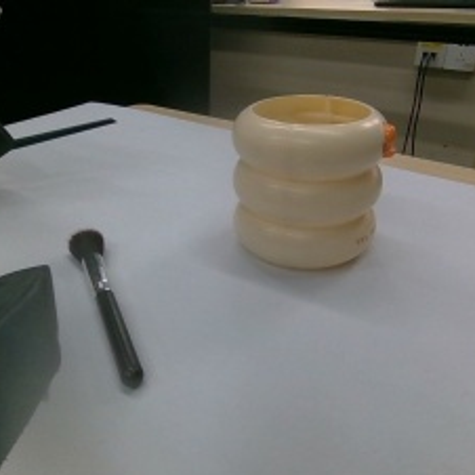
### I'm wondering whether the holder seen at (307,179) is less wide than 2.8 inches.
(A) Yes
(B) No
B

### camera to the brush seen at (108,305) distance pls
(A) 10.5 inches
(B) 16.0 inches
A

